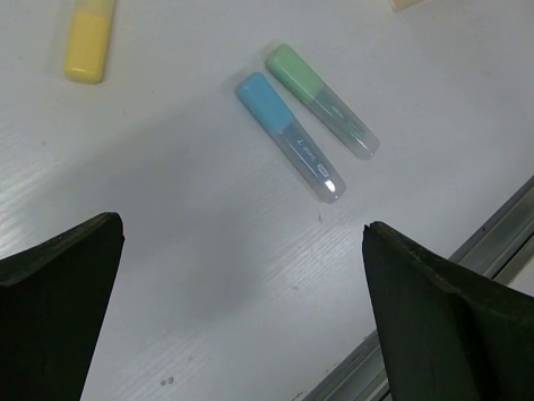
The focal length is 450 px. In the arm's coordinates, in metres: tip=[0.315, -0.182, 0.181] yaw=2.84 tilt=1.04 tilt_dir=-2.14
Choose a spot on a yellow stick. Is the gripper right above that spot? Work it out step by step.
Yellow stick: at (91, 9)
Going straight down, the gripper lands at: (150, 224)
Error right in the image ~ -0.045 m
Error up in the image ~ 0.138 m
Image right, in the arm's axes = (cos(yaw), sin(yaw)) = (cos(2.84), sin(2.84)) = (-0.955, 0.297)
Image up, in the arm's axes = (-sin(yaw), cos(yaw)) = (-0.297, -0.955)
Move = error right * image right + error up * image up = -0.045 * (-0.955, 0.297) + 0.138 * (-0.297, -0.955) = (0.002, -0.145) m
Target = tip + move = (0.315, -0.182) + (0.002, -0.145) = (0.317, -0.327) m
Length of the move = sqrt(0.002**2 + (-0.145)**2) = 0.145 m
Lined up (within 0.02 m)? 0.145 >= 0.02, so no
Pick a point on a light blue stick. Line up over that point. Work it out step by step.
Light blue stick: at (289, 136)
Going straight down, the gripper lands at: (150, 224)
Error right in the image ~ 0.098 m
Error up in the image ~ 0.067 m
Image right, in the arm's axes = (cos(yaw), sin(yaw)) = (cos(2.84), sin(2.84)) = (-0.955, 0.297)
Image up, in the arm's axes = (-sin(yaw), cos(yaw)) = (-0.297, -0.955)
Move = error right * image right + error up * image up = 0.098 * (-0.955, 0.297) + 0.067 * (-0.297, -0.955) = (-0.113, -0.035) m
Target = tip + move = (0.315, -0.182) + (-0.113, -0.035) = (0.202, -0.217) m
Length of the move = sqrt((-0.113)**2 + (-0.035)**2) = 0.118 m
Lined up before moving (within 0.02 m)? 0.118 >= 0.02, so no
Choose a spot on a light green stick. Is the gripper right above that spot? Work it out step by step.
Light green stick: at (323, 100)
Going straight down, the gripper lands at: (150, 224)
Error right in the image ~ 0.128 m
Error up in the image ~ 0.098 m
Image right, in the arm's axes = (cos(yaw), sin(yaw)) = (cos(2.84), sin(2.84)) = (-0.955, 0.297)
Image up, in the arm's axes = (-sin(yaw), cos(yaw)) = (-0.297, -0.955)
Move = error right * image right + error up * image up = 0.128 * (-0.955, 0.297) + 0.098 * (-0.297, -0.955) = (-0.151, -0.056) m
Target = tip + move = (0.315, -0.182) + (-0.151, -0.056) = (0.164, -0.238) m
Length of the move = sqrt((-0.151)**2 + (-0.056)**2) = 0.161 m
Lined up (within 0.02 m)? 0.161 >= 0.02, so no
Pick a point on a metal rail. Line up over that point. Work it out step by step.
Metal rail: at (530, 208)
Going straight down, the gripper lands at: (150, 224)
Error right in the image ~ 0.399 m
Error up in the image ~ 0.018 m
Image right, in the arm's axes = (cos(yaw), sin(yaw)) = (cos(2.84), sin(2.84)) = (-0.955, 0.297)
Image up, in the arm's axes = (-sin(yaw), cos(yaw)) = (-0.297, -0.955)
Move = error right * image right + error up * image up = 0.399 * (-0.955, 0.297) + 0.018 * (-0.297, -0.955) = (-0.386, 0.101) m
Target = tip + move = (0.315, -0.182) + (-0.386, 0.101) = (-0.071, -0.081) m
Length of the move = sqrt((-0.386)**2 + 0.101**2) = 0.399 m
Lined up before moving (within 0.02 m)? 0.399 >= 0.02, so no
